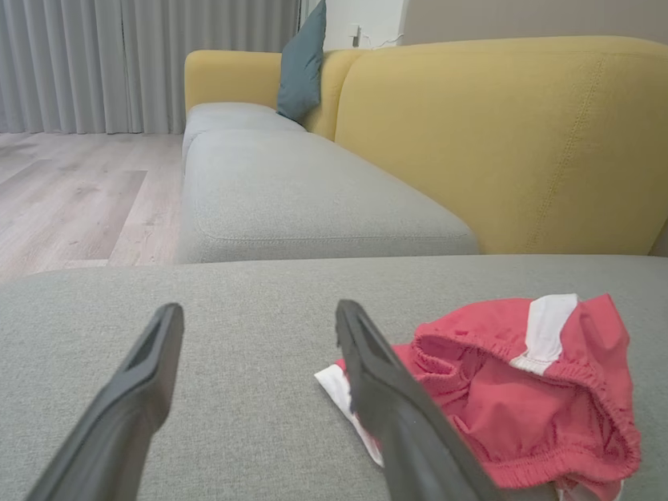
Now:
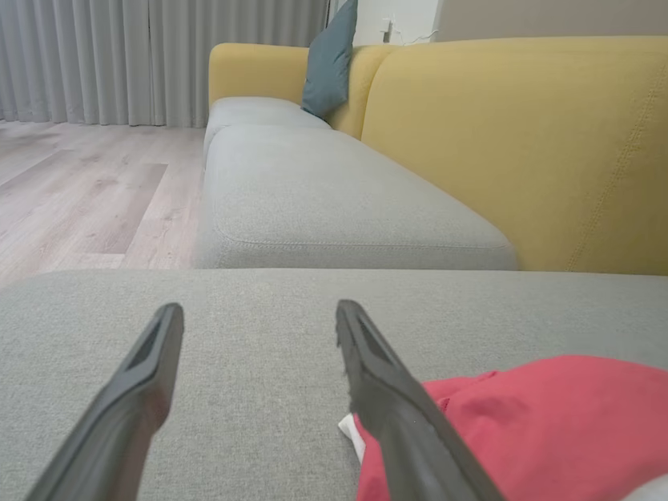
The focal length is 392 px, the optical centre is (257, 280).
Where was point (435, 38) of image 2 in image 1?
[401, 42]
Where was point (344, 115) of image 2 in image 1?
[318, 118]
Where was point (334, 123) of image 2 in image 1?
[308, 126]
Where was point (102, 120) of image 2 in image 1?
[79, 129]
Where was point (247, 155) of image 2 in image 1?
[224, 159]
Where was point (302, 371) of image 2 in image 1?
[278, 344]
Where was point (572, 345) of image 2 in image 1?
hidden
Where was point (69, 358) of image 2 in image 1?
[67, 343]
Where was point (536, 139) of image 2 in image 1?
[491, 134]
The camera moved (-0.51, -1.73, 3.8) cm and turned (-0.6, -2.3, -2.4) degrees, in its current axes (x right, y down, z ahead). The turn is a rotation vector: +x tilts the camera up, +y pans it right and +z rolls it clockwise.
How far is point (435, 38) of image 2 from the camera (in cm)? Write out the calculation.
Match in image 1: (401, 42)
Lens distortion: small
Without the rotation = (401, 42) rotated by (0.6, 2.3, 2.4) degrees = (430, 39)
Parallax in x = 430 − 435 = -5 px, too small to triangulate
Estimated depth ≈ 161.5 cm
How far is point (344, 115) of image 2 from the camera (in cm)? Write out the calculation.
Match in image 1: (318, 118)
Lens distortion: small
Without the rotation = (318, 118) rotated by (0.6, 2.3, 2.4) degrees = (341, 115)
Parallax in x = 341 − 344 = -3 px, too small to triangulate
Estimated depth ≈ 174.3 cm
